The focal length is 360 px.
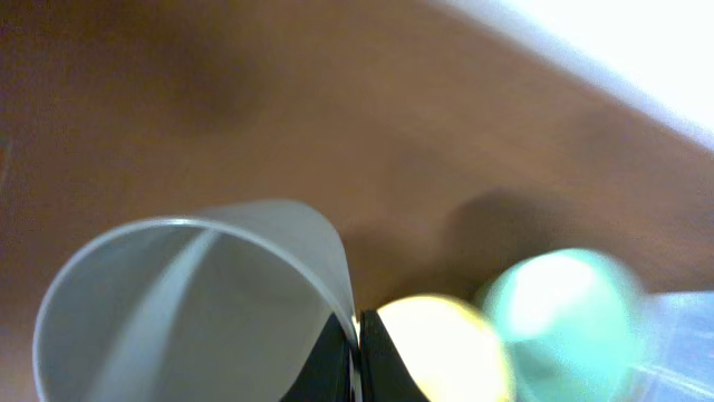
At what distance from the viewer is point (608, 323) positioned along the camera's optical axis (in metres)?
0.28

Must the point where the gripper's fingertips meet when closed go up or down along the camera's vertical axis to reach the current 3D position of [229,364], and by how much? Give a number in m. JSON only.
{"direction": "down", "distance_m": 0.027}

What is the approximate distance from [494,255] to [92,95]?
1.122 ft

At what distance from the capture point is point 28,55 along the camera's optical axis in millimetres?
267

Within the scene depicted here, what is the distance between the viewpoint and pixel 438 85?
325mm

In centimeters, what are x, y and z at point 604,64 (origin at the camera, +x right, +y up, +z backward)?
(24.2, 13.5, -35.2)

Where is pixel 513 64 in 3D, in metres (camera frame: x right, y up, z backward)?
(0.149, 0.131, -0.344)

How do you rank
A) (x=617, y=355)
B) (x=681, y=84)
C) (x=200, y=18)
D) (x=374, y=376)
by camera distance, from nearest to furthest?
(x=374, y=376) → (x=617, y=355) → (x=200, y=18) → (x=681, y=84)

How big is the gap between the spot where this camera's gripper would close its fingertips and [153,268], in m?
0.08

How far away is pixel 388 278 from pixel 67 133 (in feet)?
0.86

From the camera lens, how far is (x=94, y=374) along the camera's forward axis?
0.338 feet

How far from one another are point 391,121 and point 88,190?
236mm

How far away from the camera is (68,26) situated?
0.906 feet

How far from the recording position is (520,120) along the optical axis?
0.33 metres

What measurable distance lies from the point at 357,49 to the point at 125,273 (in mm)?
266

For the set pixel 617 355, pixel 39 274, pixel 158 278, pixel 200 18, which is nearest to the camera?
pixel 158 278

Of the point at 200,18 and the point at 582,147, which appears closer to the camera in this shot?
the point at 200,18

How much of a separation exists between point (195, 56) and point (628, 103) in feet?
1.34

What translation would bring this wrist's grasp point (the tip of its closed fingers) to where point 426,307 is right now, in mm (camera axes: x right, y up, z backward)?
(47, -37, -147)

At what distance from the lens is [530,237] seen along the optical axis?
0.32 metres

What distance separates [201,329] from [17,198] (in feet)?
0.71

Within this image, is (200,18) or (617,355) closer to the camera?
(617,355)

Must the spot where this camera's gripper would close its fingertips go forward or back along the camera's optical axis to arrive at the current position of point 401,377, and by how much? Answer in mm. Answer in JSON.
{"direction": "back", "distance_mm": 34}

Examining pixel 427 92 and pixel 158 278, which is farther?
pixel 427 92

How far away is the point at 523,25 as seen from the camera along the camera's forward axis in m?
0.35

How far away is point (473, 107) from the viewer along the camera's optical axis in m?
0.33

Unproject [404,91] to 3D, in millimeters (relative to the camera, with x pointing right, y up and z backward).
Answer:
(41, 97, -317)
